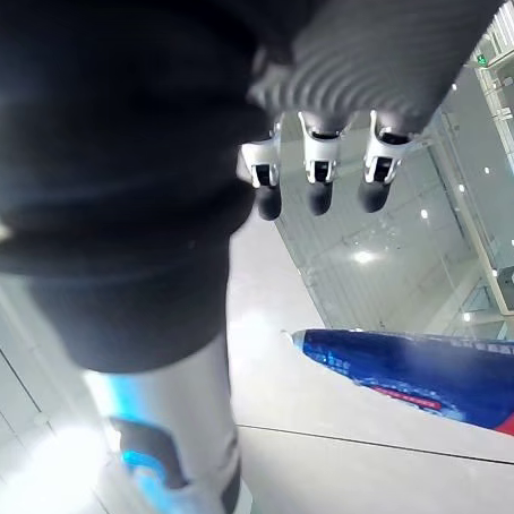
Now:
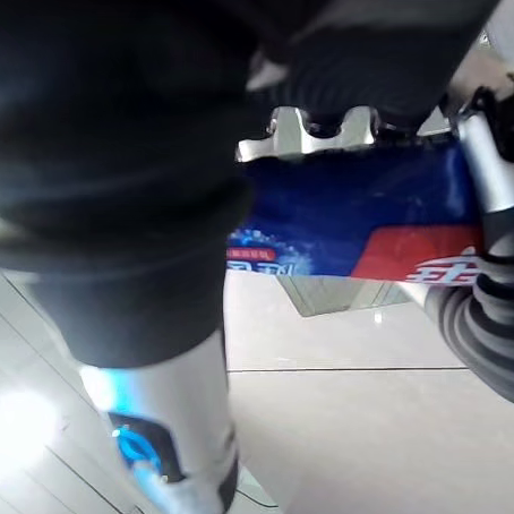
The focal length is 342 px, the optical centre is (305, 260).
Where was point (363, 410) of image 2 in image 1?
[414, 497]
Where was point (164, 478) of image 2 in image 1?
on the gripper
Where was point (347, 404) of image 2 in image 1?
[395, 487]
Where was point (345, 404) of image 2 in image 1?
[394, 487]
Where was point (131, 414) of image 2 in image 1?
on the gripper
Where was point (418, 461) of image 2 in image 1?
out of view
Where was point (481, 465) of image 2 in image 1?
out of view
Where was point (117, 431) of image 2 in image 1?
on the gripper
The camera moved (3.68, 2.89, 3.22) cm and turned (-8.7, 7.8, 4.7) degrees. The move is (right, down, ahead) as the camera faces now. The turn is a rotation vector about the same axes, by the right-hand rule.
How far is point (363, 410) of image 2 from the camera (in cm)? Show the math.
Match in image 1: (414, 497)
Lens distortion: small
Corrected for the turn = (414, 497) rotated by (8.7, -7.8, -4.7) degrees = (372, 414)
Shift in x = 372 - 363 = 9 px, too small to triangulate
Estimated depth ≈ 109.7 cm
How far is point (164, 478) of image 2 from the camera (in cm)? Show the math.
Match in image 1: it moves with the camera, so can't triangulate
Estimated depth ≈ 7.7 cm
